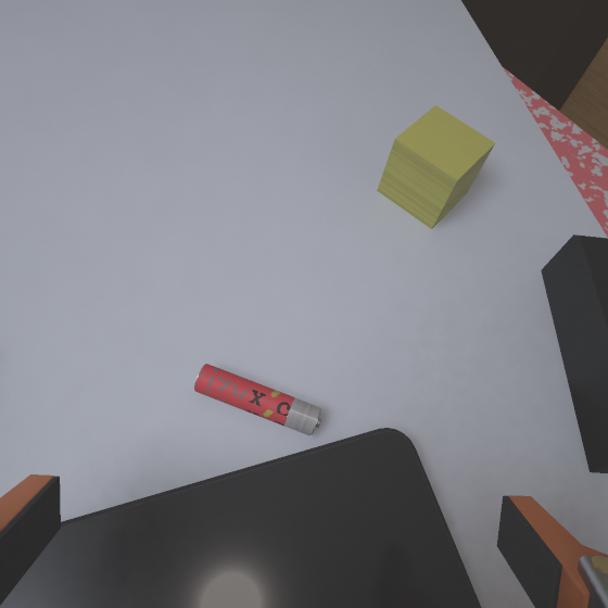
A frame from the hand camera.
sensor-to-battery at (257, 400) distance	7.0 inches
depth of the block at (433, 165)	8.4 inches
depth order the point at (564, 148) vs the point at (504, 604) - farther	the point at (564, 148)
